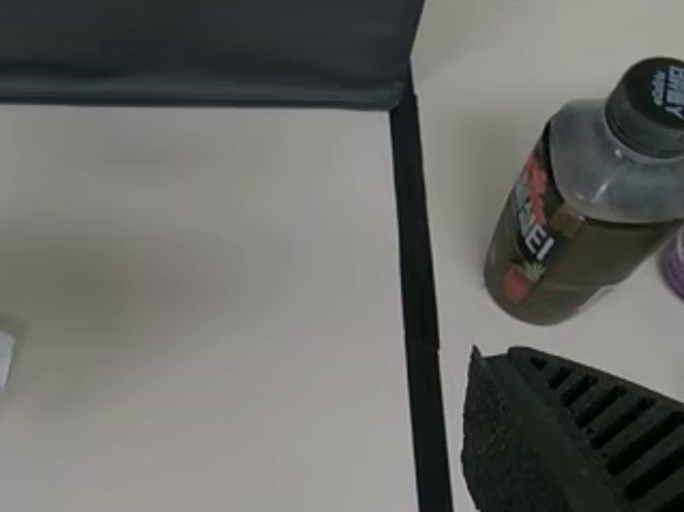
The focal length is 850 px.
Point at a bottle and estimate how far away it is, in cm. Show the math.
Position in the image: (605, 187)
Edges: (544, 132), (658, 245)
Size in the image = √((658 - 544)² + (245 - 132)²) = 161 px
Real size ≈ 7.5 cm
Depth = focal length × real size / size in the image = 850 × 7.5 / 161 = 39.6 cm
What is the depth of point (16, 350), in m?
0.471
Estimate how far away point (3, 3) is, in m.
0.477
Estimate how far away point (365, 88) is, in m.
0.537
